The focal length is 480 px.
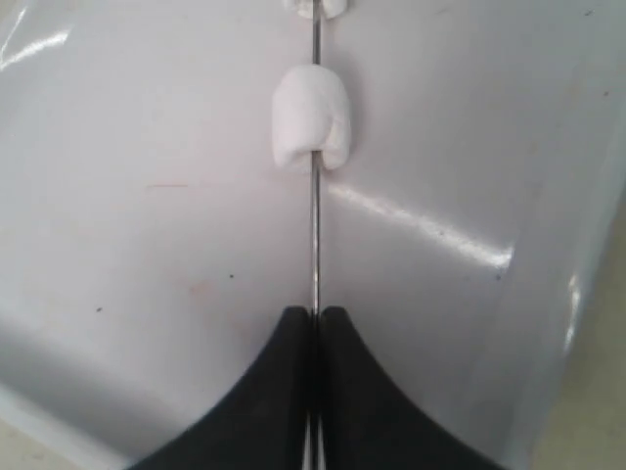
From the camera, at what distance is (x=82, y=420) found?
121 mm

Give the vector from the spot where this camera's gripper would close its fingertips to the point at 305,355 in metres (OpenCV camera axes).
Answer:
(-0.003, -0.004, -0.025)

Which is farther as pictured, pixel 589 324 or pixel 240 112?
pixel 240 112

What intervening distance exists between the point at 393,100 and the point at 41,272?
11.6 centimetres

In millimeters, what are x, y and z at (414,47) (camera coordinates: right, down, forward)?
(33, -53, 155)

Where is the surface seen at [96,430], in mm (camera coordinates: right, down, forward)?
(-53, 54, 120)

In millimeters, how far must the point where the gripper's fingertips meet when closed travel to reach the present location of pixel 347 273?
23

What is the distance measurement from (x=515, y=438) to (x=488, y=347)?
0.022 m

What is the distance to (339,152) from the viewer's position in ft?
0.425

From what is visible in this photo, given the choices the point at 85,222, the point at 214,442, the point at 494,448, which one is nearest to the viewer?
the point at 214,442

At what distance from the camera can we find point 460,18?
0.158m

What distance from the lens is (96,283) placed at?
0.137 metres

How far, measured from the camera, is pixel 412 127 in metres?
0.148

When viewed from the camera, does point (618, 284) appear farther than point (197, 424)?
Yes

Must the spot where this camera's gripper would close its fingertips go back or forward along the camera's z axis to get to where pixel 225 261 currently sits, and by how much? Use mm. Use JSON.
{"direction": "forward", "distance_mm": 18}

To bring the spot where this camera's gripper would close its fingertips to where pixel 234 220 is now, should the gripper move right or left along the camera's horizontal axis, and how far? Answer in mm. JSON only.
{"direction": "left", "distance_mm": 24}

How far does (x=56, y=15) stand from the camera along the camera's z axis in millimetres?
163

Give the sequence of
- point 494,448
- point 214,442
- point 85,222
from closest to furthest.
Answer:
point 214,442, point 494,448, point 85,222

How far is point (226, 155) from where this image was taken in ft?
0.483

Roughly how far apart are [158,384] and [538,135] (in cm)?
12.9

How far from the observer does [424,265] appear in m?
0.136

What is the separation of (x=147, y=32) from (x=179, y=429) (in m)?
0.122

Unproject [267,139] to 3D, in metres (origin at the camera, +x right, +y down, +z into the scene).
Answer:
(-0.014, -0.023, 0.148)

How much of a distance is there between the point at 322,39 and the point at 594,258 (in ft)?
0.339

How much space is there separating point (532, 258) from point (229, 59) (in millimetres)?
110

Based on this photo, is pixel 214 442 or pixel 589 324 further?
pixel 589 324

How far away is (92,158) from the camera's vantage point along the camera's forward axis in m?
0.148
